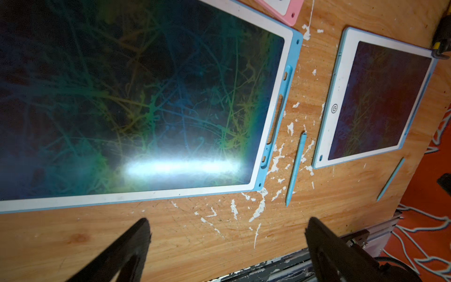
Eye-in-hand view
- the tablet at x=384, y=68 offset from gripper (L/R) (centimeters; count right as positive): 25.6
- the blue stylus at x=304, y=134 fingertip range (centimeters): 18.4
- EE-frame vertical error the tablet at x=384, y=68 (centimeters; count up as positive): 6.6
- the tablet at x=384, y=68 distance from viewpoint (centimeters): 25.5
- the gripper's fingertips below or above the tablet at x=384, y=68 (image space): below
